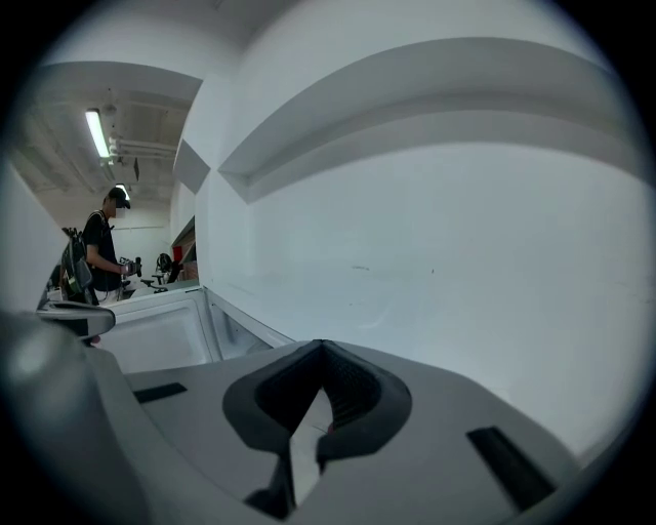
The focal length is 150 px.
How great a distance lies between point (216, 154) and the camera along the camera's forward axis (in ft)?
1.79

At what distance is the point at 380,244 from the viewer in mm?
363

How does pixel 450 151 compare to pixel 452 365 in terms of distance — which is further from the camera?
pixel 452 365

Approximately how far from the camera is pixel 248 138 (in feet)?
1.33

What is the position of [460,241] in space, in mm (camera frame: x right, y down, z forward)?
(278, -44, 262)

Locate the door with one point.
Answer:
(165, 333)

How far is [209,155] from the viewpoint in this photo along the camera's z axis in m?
0.52

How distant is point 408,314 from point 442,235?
0.642ft

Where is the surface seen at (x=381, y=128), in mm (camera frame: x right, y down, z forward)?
(143, -352, 319)

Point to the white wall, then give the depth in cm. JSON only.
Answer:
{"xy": [429, 236], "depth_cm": 29.9}

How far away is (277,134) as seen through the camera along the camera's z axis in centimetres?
41.3

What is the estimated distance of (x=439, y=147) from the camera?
0.26 m

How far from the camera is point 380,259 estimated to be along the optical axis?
36.7cm

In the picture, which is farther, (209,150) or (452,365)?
(209,150)

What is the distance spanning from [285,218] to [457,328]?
0.61 m

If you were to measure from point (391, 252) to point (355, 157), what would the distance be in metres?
0.28

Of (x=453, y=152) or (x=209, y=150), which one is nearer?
(x=453, y=152)

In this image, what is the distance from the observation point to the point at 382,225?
1.168ft

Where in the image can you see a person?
[103,247]

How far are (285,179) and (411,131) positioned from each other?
436 millimetres
